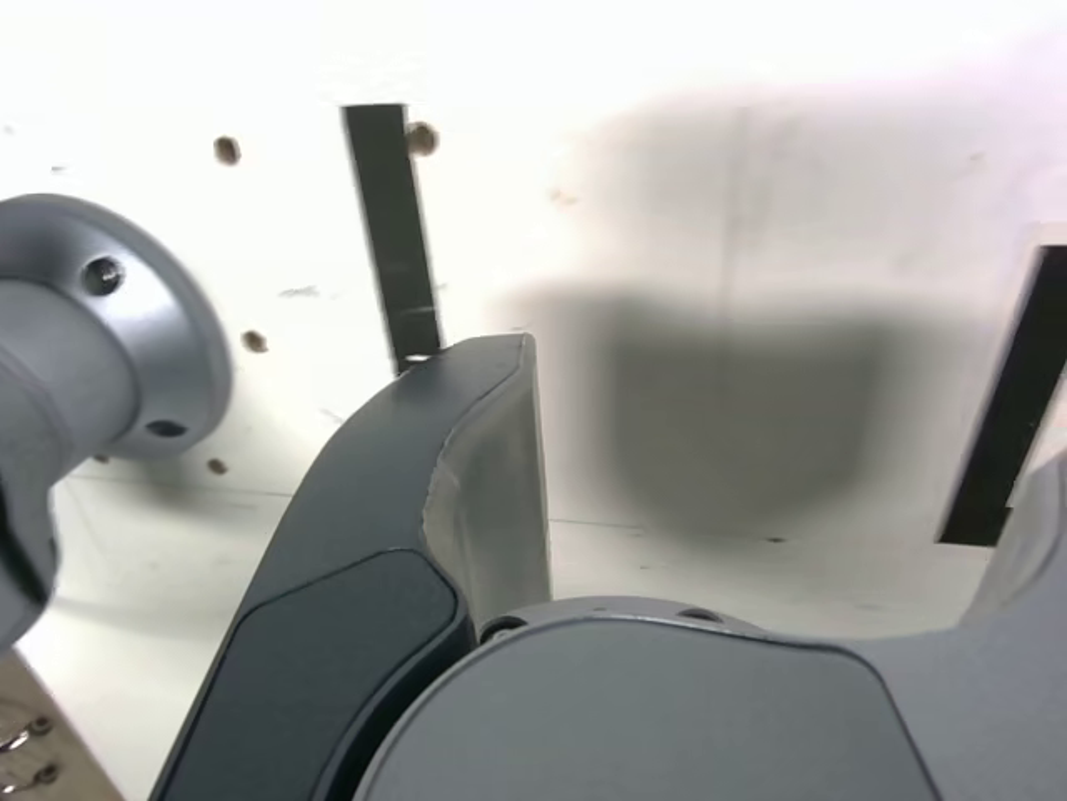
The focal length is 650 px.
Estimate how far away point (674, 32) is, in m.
0.161
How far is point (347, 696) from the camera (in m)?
0.060
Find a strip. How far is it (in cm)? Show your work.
Position in the image: (390, 234)
Endpoints: (366, 240), (424, 229)
Size in pixels = sqrt((424 - 366)^2 + (240 - 229)^2) = 59 px
Actual size: about 1.9 cm
Distance = focal length * actual size / size in pixels = 650 * 1.9 / 59 = 20.9 cm
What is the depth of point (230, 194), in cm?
20.7
